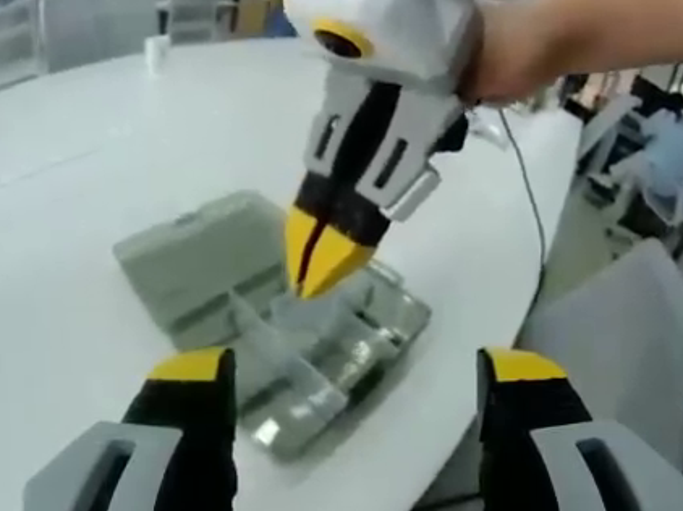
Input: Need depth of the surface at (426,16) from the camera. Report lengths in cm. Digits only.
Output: 10.3
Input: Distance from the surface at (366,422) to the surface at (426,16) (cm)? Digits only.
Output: 25.2
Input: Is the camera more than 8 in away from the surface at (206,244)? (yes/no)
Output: Yes
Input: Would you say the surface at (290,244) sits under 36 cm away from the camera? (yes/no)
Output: Yes
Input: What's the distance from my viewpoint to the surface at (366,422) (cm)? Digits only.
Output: 23.5
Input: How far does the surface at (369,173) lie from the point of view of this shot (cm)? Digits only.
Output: 16.6
